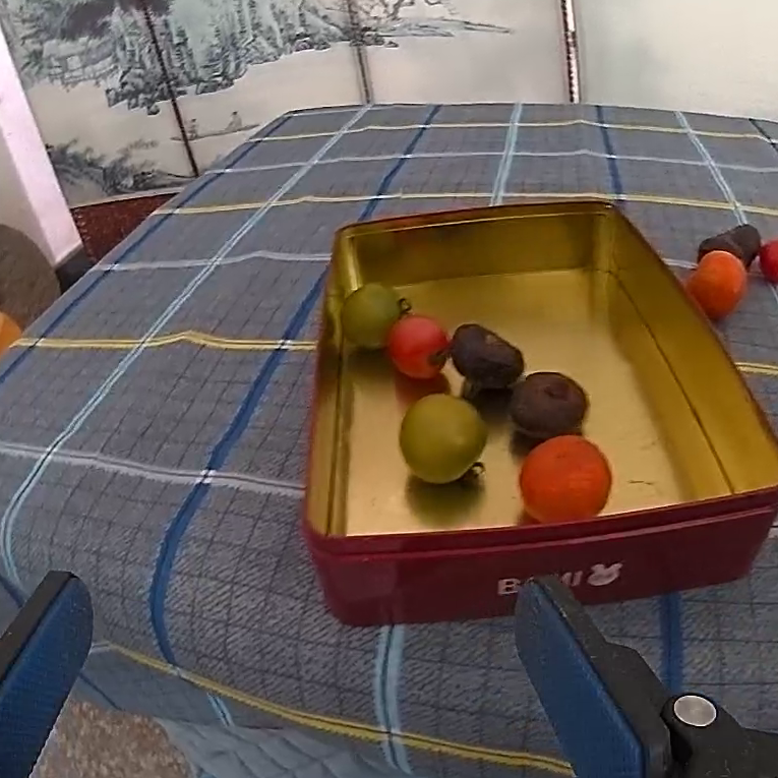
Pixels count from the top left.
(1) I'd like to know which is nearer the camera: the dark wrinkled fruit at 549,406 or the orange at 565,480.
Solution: the orange
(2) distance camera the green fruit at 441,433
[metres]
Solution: roughly 0.246 m
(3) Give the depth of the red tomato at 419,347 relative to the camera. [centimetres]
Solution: roughly 30.0 cm
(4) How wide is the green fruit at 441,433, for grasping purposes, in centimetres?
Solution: roughly 3.4 cm
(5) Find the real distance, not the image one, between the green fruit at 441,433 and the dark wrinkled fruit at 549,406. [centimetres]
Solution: roughly 5.4 cm
